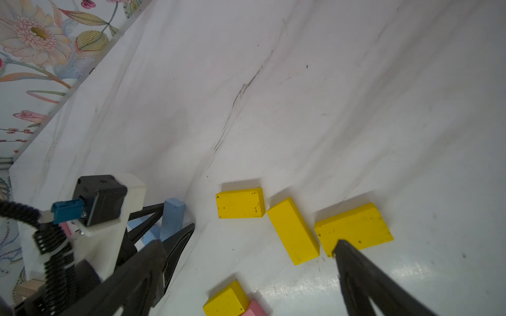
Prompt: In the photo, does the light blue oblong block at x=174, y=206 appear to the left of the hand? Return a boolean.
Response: True

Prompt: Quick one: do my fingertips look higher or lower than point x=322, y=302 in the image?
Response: Higher

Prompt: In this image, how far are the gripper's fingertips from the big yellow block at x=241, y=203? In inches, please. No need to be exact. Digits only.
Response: 5

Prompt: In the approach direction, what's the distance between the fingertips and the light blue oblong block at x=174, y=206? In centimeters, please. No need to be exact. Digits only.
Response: 13

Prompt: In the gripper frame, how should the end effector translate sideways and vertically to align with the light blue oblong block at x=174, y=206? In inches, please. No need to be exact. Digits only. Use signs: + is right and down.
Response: [-4, 4]

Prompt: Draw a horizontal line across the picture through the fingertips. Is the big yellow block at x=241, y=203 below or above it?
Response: Above

